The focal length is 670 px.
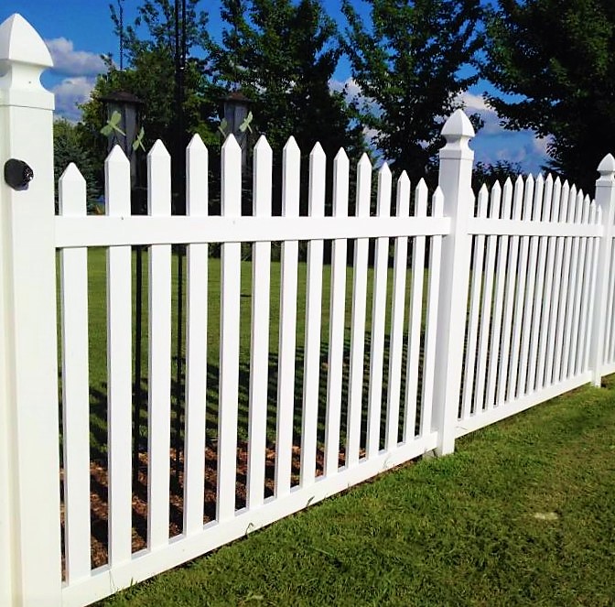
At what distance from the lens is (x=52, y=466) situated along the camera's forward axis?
6.98ft

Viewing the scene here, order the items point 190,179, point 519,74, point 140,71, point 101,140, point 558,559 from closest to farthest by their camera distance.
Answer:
point 190,179 → point 558,559 → point 101,140 → point 519,74 → point 140,71

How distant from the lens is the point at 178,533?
3.05m

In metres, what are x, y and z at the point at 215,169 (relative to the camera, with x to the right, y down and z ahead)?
(-2.30, -3.34, 16.70)

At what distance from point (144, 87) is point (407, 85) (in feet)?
40.4

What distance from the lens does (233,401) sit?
110 inches

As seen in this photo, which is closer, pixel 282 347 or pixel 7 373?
pixel 7 373

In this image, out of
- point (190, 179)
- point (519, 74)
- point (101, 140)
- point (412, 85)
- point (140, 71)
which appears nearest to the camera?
point (190, 179)

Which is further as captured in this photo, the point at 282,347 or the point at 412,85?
the point at 412,85

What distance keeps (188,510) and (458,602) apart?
111 cm

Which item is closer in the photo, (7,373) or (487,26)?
(7,373)

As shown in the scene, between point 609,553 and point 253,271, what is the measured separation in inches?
78.9

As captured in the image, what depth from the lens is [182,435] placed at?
4.71 meters

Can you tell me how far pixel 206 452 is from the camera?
157 inches

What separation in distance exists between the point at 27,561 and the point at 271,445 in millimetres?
2227

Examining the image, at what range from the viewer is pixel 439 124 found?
86.5ft

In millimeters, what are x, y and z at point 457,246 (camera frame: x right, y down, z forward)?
(880, -334, 3922)

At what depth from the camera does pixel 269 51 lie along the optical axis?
27.0 meters

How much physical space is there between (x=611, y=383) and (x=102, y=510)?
192 inches

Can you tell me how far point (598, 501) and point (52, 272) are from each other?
2.95 metres

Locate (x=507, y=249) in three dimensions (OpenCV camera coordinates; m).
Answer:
(1.38, -0.37, 4.59)

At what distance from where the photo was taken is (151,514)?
99.8 inches

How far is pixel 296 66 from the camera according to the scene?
89.2 ft
